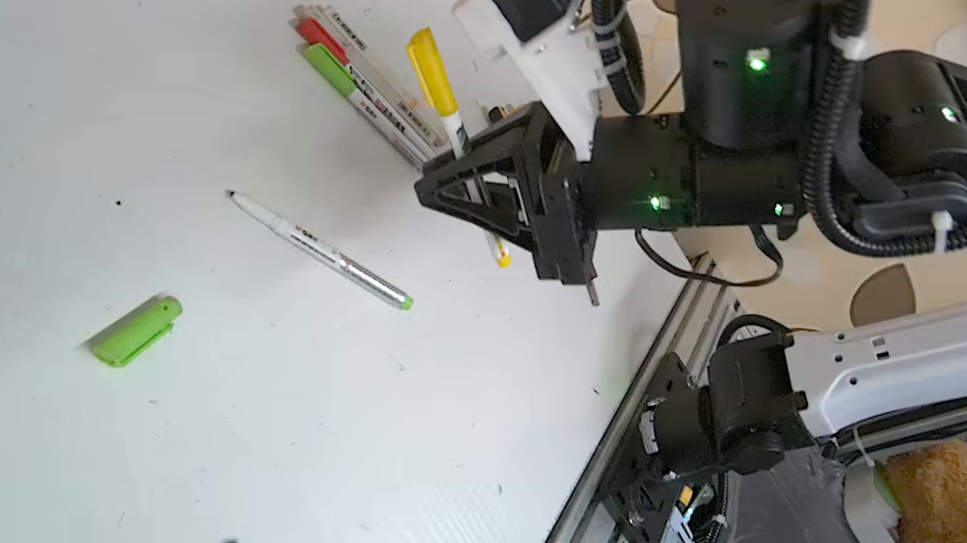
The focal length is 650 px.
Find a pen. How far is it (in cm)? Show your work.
Position in the image: (252, 208)
Edges: (227, 191), (410, 307)
Size in pixels = √((410 - 227)² + (307 - 191)²) = 217 px
Physical size ≈ 13.2 cm
Distance from the camera = focal length · physical size / size in pixels = 650 · 13.2 / 217 = 39.5 cm
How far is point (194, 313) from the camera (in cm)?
34.1
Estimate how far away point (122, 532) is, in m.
0.281
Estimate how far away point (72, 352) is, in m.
0.294
